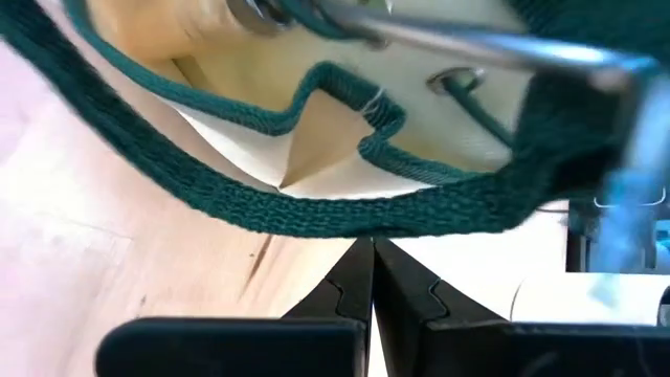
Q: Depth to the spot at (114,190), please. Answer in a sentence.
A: The spot at (114,190) has a depth from the camera of 0.133 m.
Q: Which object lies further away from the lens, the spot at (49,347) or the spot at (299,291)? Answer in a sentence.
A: Of the two, the spot at (49,347) and the spot at (299,291), the farther is the spot at (299,291).
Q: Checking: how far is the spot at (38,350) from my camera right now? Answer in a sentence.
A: In this image, the depth of the spot at (38,350) is roughly 0.114 m.
